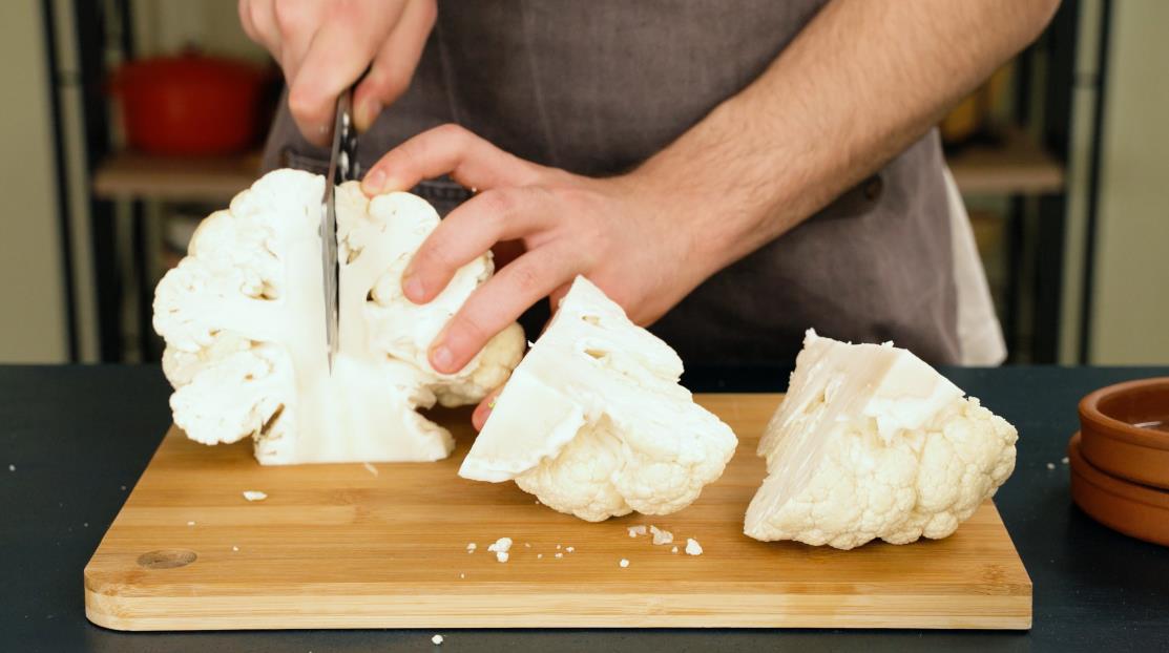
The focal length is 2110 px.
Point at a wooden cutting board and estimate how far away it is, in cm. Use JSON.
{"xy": [443, 584], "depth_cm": 85.5}
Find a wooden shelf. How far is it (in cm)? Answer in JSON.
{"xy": [241, 172], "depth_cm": 191.5}
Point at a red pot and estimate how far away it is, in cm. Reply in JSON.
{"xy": [189, 104], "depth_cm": 189.0}
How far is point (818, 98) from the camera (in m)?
1.14
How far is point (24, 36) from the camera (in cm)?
201.6
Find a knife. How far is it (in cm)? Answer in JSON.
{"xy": [328, 213], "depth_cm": 95.8}
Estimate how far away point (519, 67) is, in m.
1.19
